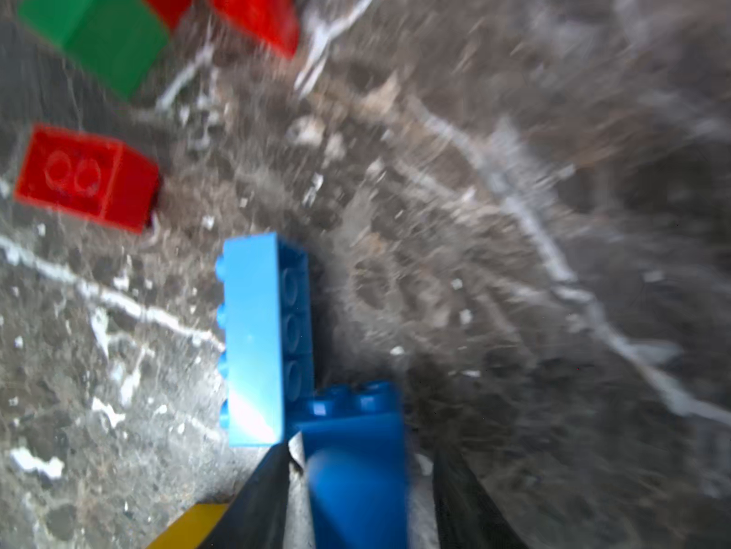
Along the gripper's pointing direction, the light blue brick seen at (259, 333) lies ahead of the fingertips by 0.8 inches.
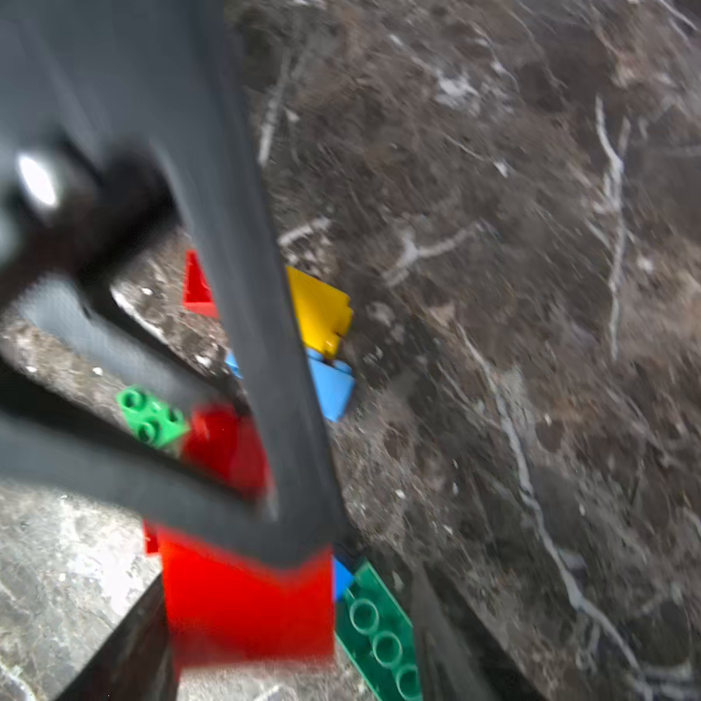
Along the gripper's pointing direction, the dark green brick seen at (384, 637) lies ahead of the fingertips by 1.9 inches.
